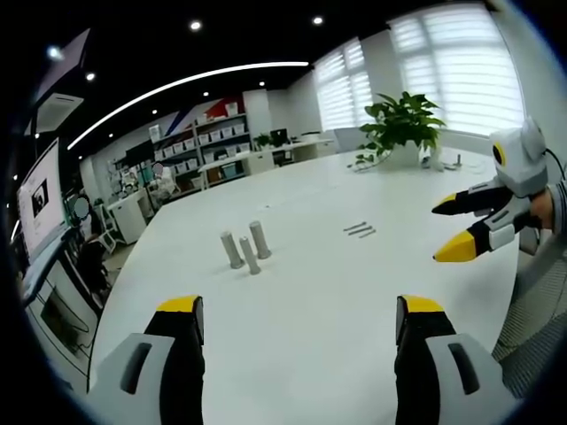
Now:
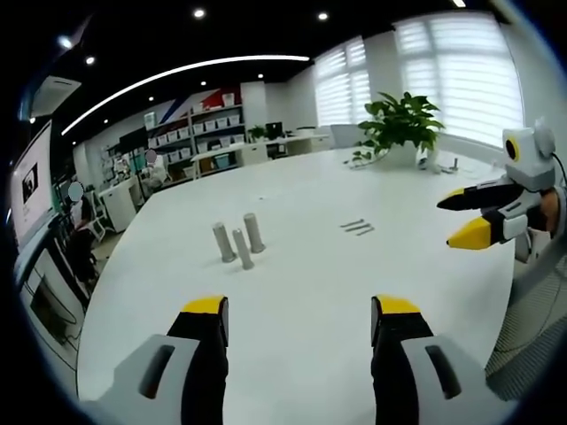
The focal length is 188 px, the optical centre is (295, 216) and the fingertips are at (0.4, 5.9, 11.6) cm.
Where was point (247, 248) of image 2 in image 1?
[253, 254]
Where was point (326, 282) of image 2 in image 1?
[330, 285]
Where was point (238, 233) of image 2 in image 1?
[245, 240]
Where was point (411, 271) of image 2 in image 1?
[413, 271]
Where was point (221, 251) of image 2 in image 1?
[230, 258]
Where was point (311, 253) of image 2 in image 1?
[315, 257]
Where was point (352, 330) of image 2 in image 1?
[357, 332]
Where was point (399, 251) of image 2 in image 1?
[401, 252]
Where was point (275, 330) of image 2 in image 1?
[281, 331]
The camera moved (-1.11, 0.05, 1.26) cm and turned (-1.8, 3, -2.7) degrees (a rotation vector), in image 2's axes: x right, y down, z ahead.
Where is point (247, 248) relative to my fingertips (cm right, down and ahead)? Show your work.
In image 1: (253, 254)
Lens distortion: small
Corrected for the turn = (253, 254) rotated by (1.8, -3, 2.7) degrees = (241, 246)
Disparity in x = 241 − 247 = -6 px, too small to triangulate
Depth ≈ 26.4 cm
Right of the camera ≈ -7.0 cm
Down from the camera ≈ 4.6 cm
Offset = (right, down, depth) − fingertips = (-7.0, 4.6, 26.4) − (0.4, 5.9, 11.6) = (-7.4, -1.3, 14.8) cm
Between the fingers? no
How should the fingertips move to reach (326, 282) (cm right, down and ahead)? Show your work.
In image 1: (330, 285)
Lens distortion: small
Corrected for the turn = (330, 285) rotated by (1.8, -3, 2.7) degrees = (317, 279)
Disparity in x = 317 − 326 = -9 px, too small to triangulate
Depth ≈ 23.0 cm
Right of the camera ≈ 4.0 cm
Down from the camera ≈ 8.5 cm
Offset = (right, down, depth) − fingertips = (4.0, 8.5, 23.0) − (0.4, 5.9, 11.6) = (3.6, 2.6, 11.4) cm
Between the fingers? no
